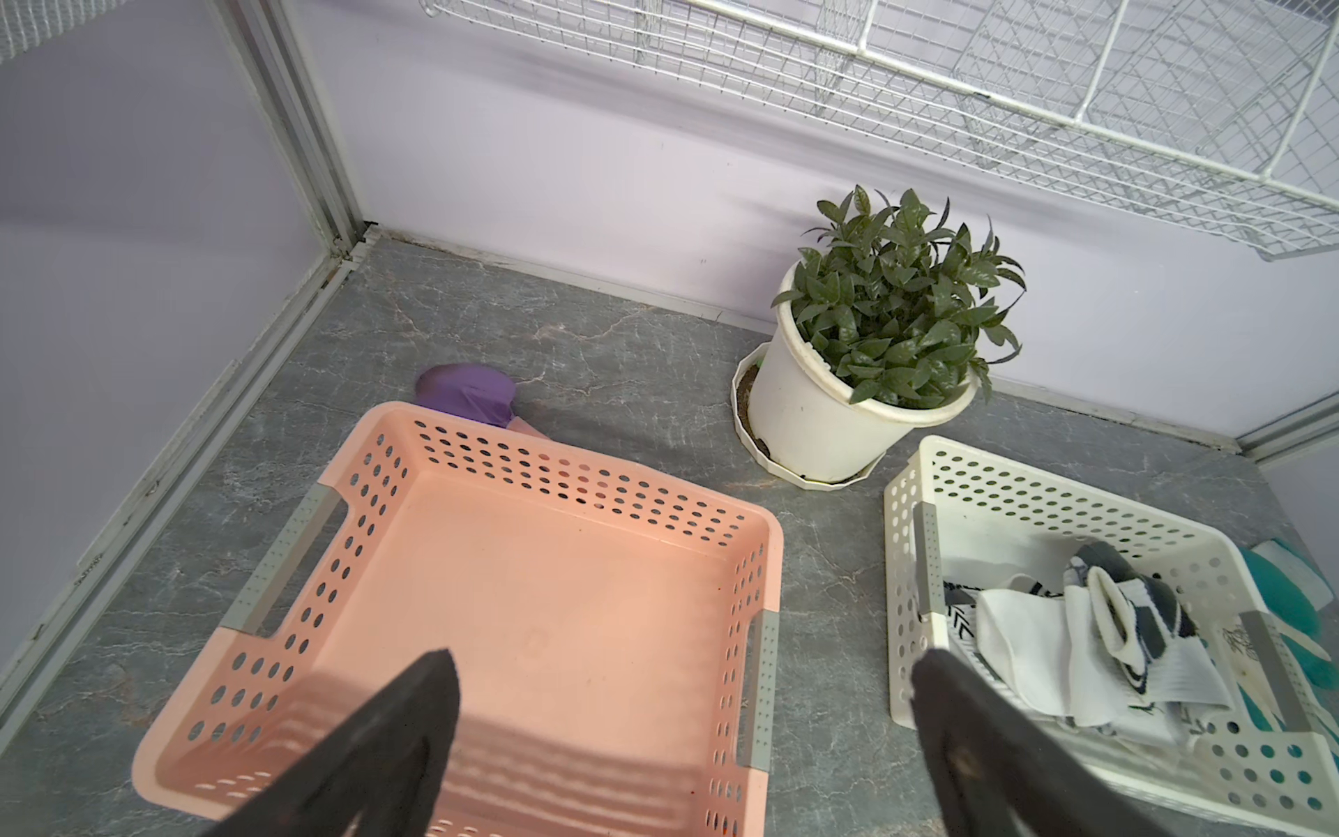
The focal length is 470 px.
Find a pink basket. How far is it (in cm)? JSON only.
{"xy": [593, 579], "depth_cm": 36.8}
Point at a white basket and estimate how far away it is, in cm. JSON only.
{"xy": [978, 507], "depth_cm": 46.3}
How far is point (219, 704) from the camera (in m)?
0.242
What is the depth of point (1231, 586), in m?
0.380
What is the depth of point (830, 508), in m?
0.446
